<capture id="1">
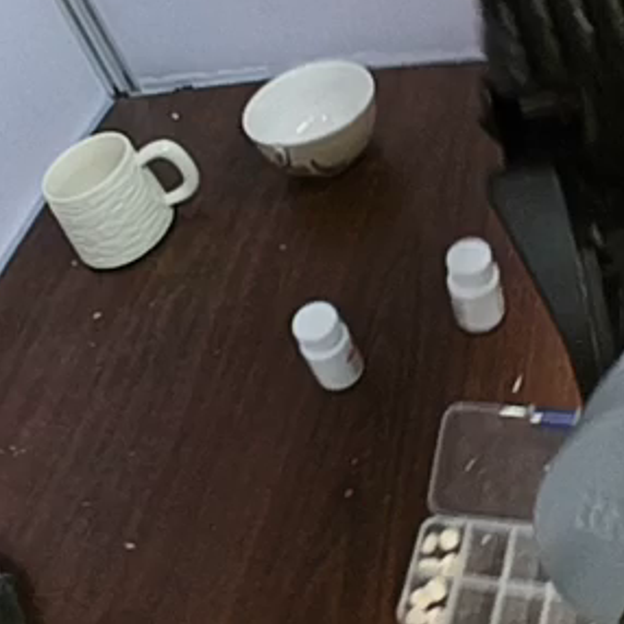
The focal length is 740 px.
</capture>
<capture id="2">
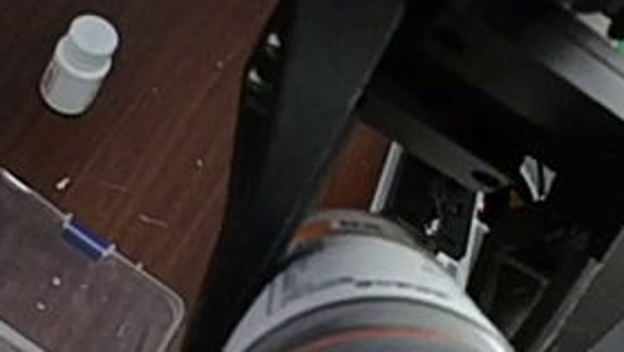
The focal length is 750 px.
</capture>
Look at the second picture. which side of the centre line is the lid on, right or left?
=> Left.
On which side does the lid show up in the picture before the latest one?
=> Right.
